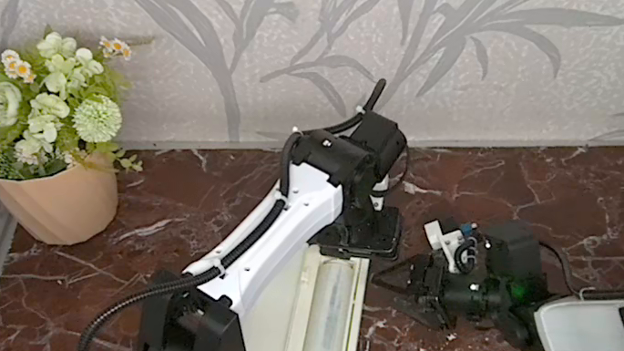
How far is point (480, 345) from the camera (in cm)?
98.0
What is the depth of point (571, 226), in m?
1.118
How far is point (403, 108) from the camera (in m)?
1.220
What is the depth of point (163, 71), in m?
1.152
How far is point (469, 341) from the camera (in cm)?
98.4
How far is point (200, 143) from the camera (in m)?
1.269
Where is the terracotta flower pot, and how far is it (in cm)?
(86, 197), 96.5 cm
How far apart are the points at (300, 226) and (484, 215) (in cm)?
56.9
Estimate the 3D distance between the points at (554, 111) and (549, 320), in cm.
60.7
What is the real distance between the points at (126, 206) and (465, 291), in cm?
60.5
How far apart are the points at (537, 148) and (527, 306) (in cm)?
54.7
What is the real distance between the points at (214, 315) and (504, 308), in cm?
38.4
